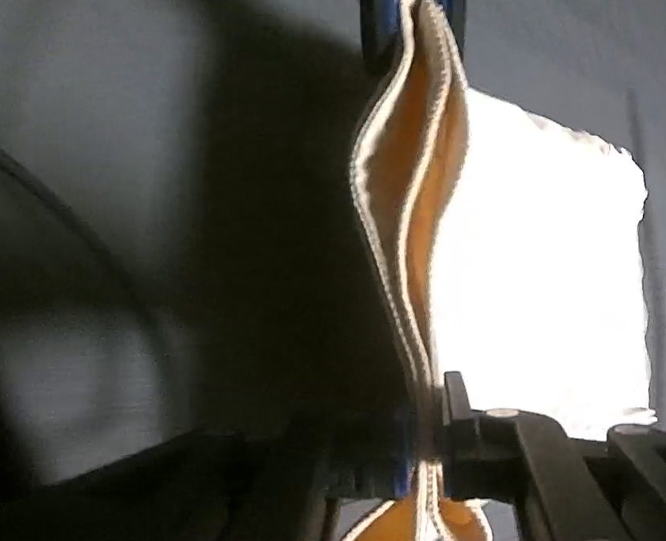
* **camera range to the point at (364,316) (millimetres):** 241
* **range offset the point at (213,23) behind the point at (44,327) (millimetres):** 42
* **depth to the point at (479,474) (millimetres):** 94
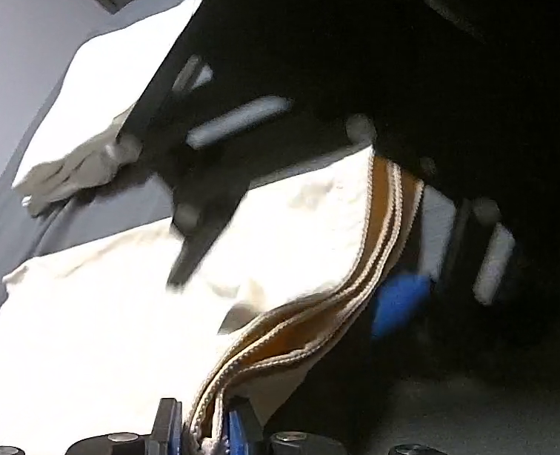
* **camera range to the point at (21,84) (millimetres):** 2188
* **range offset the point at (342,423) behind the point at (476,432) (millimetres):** 32
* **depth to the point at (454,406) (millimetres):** 176
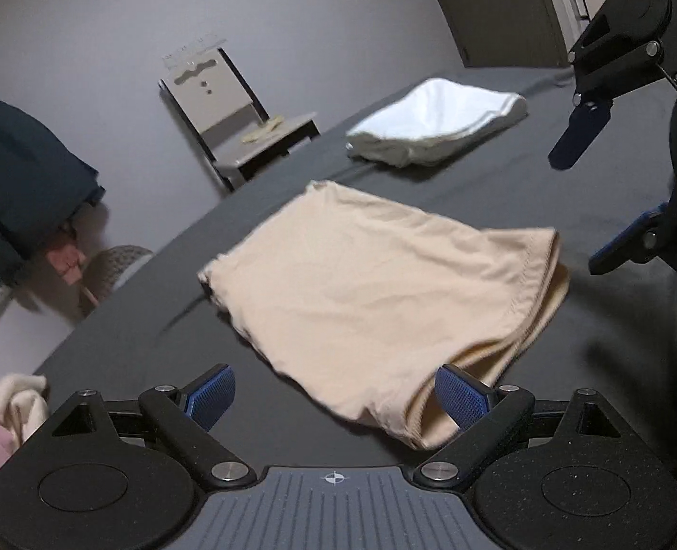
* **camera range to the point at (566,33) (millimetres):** 1687
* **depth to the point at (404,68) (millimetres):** 2204
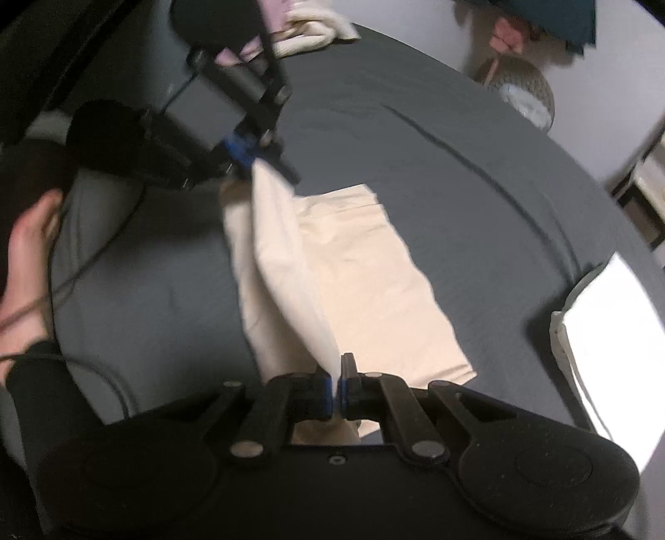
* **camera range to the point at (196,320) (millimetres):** 229
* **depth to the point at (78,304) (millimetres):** 217
